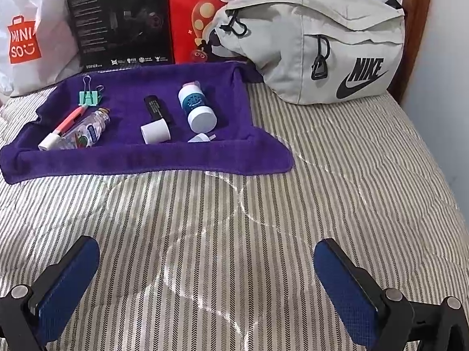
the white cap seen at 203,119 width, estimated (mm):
35
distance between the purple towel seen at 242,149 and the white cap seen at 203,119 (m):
0.07
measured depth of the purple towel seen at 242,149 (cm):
27
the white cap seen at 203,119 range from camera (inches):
13
